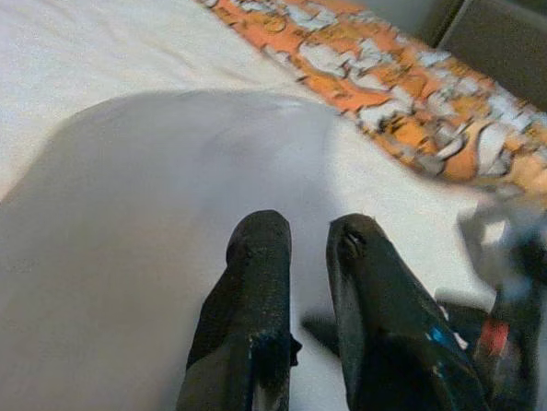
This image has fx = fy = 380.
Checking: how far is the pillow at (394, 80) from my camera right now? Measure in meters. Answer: It's 0.902 m away.
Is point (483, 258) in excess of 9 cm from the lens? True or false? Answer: True.
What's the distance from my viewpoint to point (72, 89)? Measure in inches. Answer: It's 19.5 in away.
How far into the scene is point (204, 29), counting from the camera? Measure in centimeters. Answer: 80.7 cm.
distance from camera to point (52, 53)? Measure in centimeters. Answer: 54.6 cm from the camera.
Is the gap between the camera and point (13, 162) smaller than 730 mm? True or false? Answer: True.
